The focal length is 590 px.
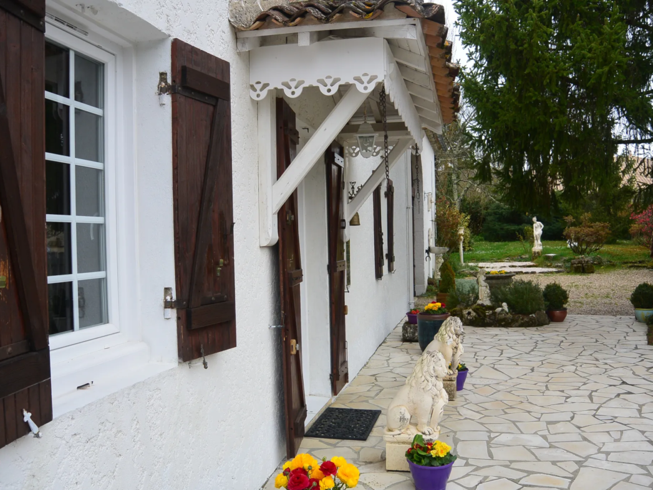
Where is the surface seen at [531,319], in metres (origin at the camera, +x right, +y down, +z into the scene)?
(3.78, 1.38, 10.79)

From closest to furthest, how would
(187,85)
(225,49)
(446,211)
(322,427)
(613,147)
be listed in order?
(187,85) → (225,49) → (322,427) → (613,147) → (446,211)

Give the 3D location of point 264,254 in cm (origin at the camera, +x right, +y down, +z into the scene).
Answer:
(-43, 7, 414)

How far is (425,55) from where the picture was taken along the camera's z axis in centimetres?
414

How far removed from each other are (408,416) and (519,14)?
7.73 metres

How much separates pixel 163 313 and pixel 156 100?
106cm

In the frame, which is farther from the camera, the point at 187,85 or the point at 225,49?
the point at 225,49

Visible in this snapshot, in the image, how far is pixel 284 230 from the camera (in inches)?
172

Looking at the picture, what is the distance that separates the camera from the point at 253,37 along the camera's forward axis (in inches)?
150

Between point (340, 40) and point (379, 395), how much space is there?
4.06 metres

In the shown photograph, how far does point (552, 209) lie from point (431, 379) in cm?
794

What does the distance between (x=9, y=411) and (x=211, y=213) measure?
1529 mm

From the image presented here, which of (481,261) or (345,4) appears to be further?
(481,261)

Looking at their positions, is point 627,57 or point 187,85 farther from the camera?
point 627,57

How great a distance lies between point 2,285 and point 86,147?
1.06 metres

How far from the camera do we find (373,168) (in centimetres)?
880

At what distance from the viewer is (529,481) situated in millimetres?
4244

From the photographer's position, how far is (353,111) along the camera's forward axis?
12.8ft

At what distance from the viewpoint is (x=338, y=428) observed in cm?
539

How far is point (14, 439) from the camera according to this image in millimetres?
1841

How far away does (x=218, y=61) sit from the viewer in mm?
3334

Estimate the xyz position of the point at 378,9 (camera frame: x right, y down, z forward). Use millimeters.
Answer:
(302, -1374, 3424)

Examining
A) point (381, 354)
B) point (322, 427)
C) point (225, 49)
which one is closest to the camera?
point (225, 49)
